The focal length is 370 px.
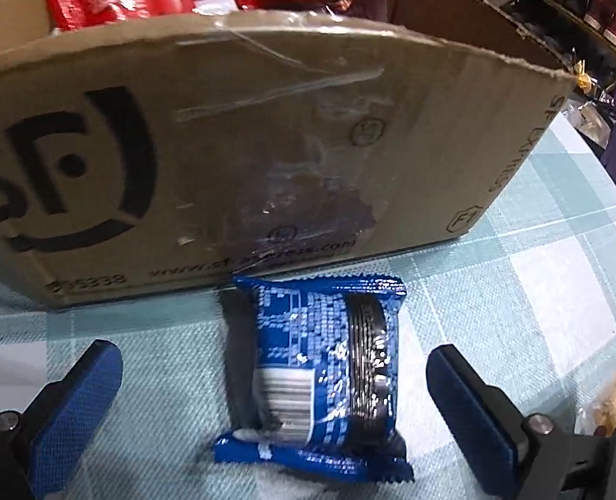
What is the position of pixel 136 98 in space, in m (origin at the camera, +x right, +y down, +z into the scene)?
(-0.034, -0.030, 0.063)

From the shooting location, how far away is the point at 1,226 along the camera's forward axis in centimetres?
7.6

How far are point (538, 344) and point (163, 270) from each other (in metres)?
0.18

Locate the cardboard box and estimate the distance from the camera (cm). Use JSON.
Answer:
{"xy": [195, 135], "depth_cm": 7.5}

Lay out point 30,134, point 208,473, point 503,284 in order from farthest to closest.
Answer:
point 503,284, point 208,473, point 30,134

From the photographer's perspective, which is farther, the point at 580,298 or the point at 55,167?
the point at 580,298

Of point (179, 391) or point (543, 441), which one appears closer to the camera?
point (543, 441)

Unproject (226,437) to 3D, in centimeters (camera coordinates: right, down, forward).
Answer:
(-2.4, 5.8, 10.0)

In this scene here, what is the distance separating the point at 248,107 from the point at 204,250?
0.187ft

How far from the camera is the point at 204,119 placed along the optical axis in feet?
0.24

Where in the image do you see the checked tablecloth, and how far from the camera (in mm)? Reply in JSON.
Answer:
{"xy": [550, 294], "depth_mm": 172}

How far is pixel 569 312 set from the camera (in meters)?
0.17

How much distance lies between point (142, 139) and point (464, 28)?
5.68 inches

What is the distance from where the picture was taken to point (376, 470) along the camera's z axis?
0.342 ft

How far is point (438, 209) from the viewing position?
13.7 centimetres

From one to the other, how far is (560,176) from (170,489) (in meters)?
0.31

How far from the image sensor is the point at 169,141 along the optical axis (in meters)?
0.07

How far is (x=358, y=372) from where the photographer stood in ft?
0.36

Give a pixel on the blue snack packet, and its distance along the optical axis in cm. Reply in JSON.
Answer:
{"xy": [313, 383], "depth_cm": 10.5}

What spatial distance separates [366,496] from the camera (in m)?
0.11
